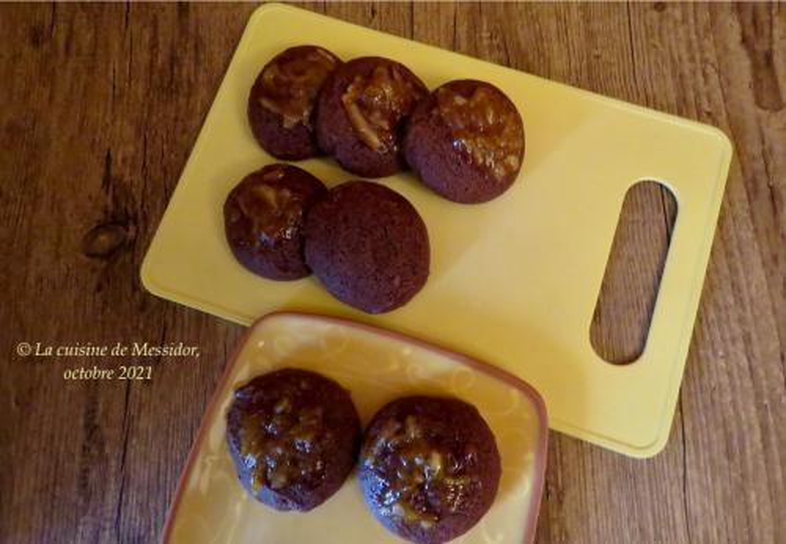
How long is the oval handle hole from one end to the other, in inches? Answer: 3.5
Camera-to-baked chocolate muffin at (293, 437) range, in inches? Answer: 18.8
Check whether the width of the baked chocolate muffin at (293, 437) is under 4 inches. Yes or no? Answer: yes
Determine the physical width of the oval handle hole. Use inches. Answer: 1.0
